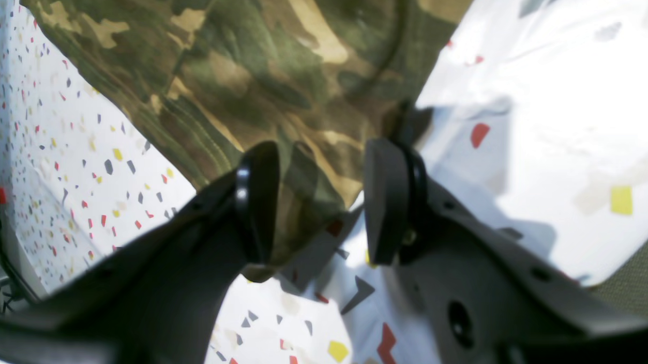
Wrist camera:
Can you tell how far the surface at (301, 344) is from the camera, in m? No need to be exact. Close to 0.16 metres.
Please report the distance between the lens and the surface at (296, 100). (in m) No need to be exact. That's 0.12 metres.
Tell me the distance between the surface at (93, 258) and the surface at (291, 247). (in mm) About 288 millimetres.
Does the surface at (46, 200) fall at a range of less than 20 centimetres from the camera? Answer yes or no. no
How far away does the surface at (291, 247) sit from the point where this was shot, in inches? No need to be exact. I'd estimate 5 inches.
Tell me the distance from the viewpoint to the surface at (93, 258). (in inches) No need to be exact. It's about 12 inches away.
